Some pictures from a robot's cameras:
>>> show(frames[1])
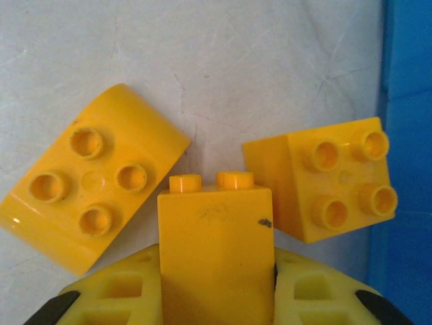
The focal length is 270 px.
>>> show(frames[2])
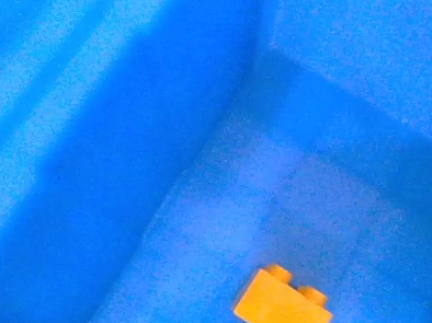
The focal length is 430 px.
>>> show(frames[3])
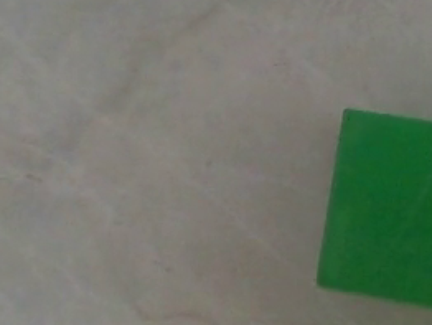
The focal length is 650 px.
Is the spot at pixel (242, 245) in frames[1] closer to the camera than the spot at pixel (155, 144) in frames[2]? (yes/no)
Yes
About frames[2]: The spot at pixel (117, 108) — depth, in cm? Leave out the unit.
10.3
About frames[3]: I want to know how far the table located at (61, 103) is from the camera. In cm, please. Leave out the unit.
16.1
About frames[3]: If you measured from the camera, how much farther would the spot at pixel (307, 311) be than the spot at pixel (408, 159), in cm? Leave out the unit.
3.5
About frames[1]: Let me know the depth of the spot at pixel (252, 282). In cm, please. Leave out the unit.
6.9
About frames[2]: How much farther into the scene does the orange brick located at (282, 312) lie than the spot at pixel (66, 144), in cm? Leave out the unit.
6.0
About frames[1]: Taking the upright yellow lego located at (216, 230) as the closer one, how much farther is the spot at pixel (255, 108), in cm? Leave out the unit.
4.1
